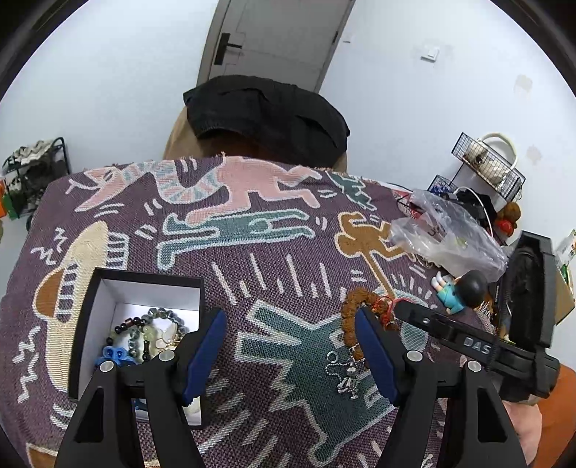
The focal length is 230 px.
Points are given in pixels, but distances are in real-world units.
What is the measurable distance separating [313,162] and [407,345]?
48.9cm

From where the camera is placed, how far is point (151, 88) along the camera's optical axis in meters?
1.032

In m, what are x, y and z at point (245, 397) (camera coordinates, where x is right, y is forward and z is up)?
(-0.038, 0.156, -0.142)

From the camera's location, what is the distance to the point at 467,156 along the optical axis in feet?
1.849

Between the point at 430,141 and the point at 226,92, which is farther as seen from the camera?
the point at 430,141

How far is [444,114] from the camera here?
69.2 cm

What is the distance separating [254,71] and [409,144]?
1.106m

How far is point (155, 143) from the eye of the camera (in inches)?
52.57

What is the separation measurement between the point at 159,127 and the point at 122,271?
1562 mm

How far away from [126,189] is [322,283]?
0.344m

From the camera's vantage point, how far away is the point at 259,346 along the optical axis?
0.197m

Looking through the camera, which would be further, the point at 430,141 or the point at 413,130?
the point at 413,130

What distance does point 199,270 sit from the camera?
0.789 feet

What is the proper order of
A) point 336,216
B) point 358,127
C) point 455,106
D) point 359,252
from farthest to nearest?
point 358,127, point 455,106, point 336,216, point 359,252

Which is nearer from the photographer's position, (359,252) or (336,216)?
(359,252)

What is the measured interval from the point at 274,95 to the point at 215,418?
675 millimetres

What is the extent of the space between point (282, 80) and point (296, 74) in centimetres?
11.5

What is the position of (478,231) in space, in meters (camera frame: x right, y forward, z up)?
(0.399, 0.346, 0.015)

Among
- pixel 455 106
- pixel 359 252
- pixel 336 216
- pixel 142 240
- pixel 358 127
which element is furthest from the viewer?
pixel 358 127

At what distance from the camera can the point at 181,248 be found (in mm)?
254

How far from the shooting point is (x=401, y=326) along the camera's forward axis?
25.9cm

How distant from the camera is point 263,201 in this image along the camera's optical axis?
14.64 inches

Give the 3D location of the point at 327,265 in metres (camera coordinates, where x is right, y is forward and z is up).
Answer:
(0.054, 0.303, -0.043)
